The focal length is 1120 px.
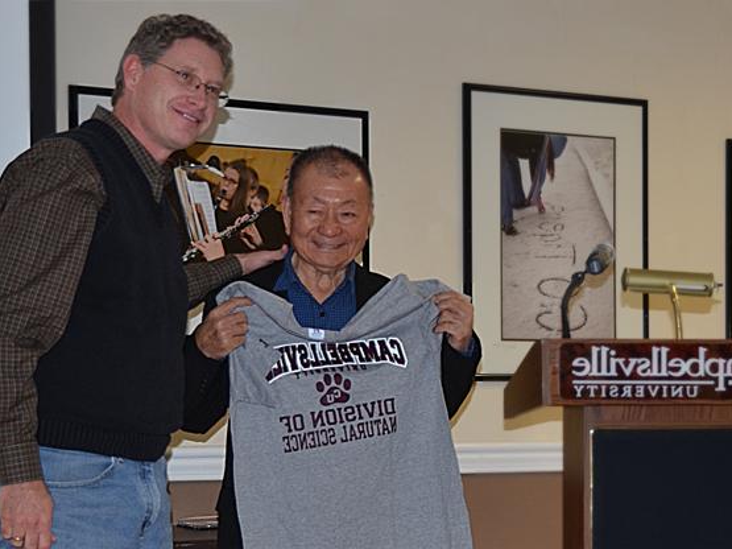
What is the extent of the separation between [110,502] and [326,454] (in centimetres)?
53

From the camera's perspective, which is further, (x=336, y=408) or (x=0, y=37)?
(x=0, y=37)

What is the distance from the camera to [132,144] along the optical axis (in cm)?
203

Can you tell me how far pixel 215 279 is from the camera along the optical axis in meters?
2.57

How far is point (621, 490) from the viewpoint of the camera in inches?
89.1

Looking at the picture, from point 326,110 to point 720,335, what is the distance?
161 cm

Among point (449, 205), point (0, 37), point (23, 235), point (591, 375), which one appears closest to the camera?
point (23, 235)

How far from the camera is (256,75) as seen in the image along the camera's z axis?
11.0 ft

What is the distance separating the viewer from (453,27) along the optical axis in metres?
3.61

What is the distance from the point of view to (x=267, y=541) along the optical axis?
2.26 m

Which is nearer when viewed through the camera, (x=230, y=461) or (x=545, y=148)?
(x=230, y=461)

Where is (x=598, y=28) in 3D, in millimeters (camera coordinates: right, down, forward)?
(788, -835, 3809)

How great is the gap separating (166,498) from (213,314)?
1.36ft

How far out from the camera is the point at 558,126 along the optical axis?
370 centimetres

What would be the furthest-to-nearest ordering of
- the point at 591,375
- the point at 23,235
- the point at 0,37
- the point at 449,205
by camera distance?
the point at 449,205 > the point at 0,37 > the point at 591,375 > the point at 23,235

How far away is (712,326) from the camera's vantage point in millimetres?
3896

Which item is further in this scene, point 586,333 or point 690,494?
point 586,333

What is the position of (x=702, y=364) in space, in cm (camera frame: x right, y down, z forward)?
(67, 18, 225)

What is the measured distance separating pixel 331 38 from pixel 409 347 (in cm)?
140

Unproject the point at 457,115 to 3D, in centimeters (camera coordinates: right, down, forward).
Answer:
(29, -51, 360)

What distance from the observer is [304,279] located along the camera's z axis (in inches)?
96.7

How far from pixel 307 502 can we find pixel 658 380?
0.74 meters

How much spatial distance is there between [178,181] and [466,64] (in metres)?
1.03
